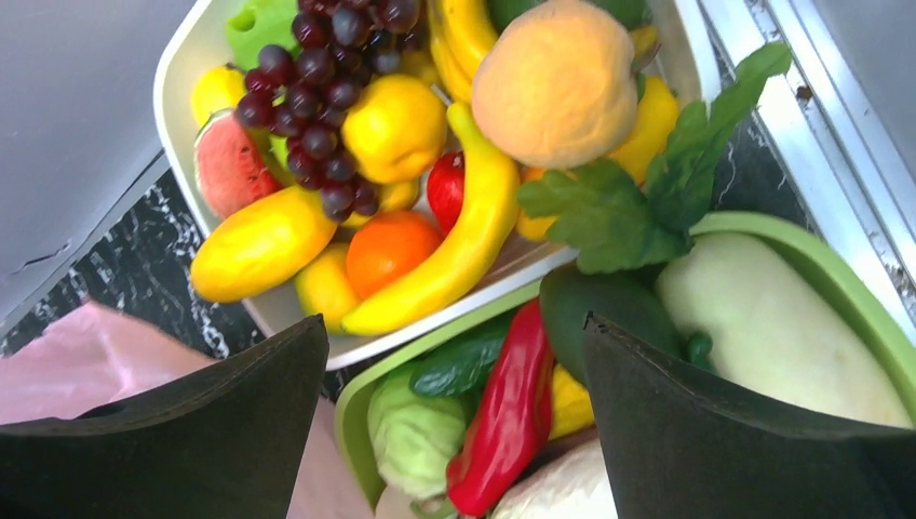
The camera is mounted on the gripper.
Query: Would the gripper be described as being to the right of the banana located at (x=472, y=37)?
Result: no
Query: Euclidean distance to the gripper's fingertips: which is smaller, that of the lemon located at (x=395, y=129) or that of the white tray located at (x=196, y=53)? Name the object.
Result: the lemon
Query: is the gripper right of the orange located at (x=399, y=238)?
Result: yes
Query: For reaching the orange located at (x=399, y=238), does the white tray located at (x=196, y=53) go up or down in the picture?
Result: down
